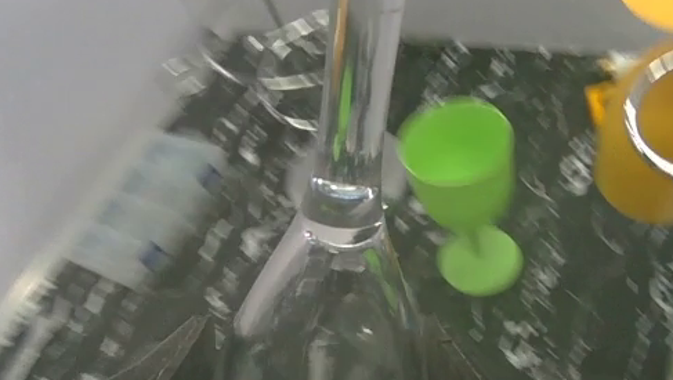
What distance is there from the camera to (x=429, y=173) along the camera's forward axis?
1.573 ft

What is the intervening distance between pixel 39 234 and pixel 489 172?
0.683m

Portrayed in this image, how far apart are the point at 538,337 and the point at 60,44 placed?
0.715 meters

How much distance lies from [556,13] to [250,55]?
43.7cm

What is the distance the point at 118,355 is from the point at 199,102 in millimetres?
397

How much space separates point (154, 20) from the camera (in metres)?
0.960

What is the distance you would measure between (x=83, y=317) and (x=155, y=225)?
14.0 centimetres

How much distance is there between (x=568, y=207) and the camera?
0.584 metres

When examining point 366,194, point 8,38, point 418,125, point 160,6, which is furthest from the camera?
point 160,6

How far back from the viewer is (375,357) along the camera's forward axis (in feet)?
0.380

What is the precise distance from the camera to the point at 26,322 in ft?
2.335

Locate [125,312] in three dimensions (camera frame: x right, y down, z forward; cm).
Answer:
(-24.3, 14.1, 67.4)

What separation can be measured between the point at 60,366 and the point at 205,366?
62.1 cm

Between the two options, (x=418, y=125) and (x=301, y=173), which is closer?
(x=418, y=125)

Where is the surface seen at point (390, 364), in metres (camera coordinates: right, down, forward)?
(0.011, 0.035, 0.118)

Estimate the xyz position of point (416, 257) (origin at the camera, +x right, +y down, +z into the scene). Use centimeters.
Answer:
(8.0, 6.9, 60.2)

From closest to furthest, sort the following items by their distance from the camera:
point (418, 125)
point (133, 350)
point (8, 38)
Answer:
point (418, 125), point (133, 350), point (8, 38)

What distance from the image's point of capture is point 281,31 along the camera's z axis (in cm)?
93.6

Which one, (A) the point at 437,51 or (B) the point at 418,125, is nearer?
(B) the point at 418,125

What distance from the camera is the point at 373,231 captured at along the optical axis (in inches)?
4.27

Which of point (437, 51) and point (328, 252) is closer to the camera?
point (328, 252)

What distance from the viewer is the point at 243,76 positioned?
892mm

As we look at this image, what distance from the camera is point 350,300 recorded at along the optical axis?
111 millimetres
